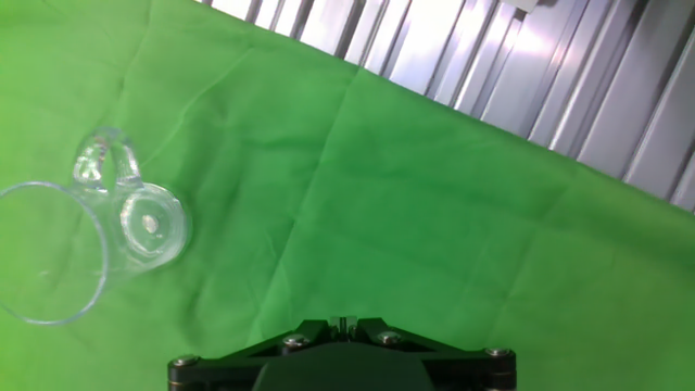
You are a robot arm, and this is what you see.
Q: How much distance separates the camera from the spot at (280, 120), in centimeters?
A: Around 40.8cm
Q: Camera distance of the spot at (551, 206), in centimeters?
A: Around 38.5cm
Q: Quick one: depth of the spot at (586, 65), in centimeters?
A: Around 37.9cm
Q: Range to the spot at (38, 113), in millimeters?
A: Around 435mm
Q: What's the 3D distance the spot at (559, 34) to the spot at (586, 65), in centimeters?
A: Around 3.2cm
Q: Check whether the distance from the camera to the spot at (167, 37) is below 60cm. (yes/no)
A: Yes
